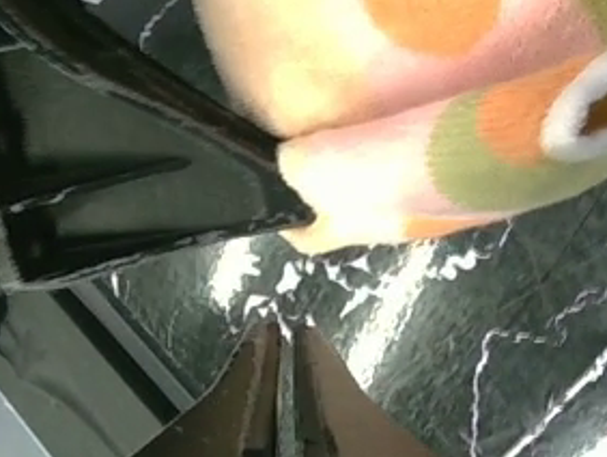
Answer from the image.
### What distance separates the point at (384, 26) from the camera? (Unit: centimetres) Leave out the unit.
19.1

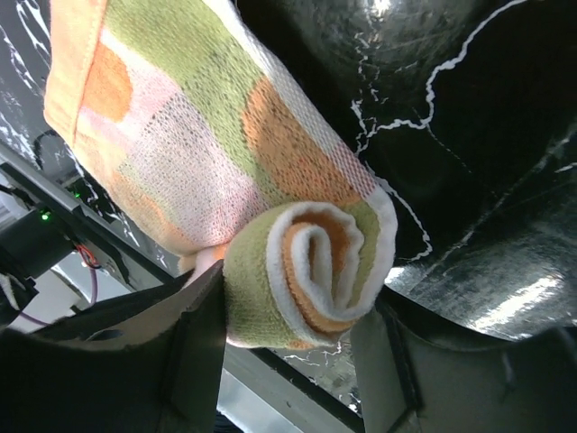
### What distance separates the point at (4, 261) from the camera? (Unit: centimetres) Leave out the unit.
35.6

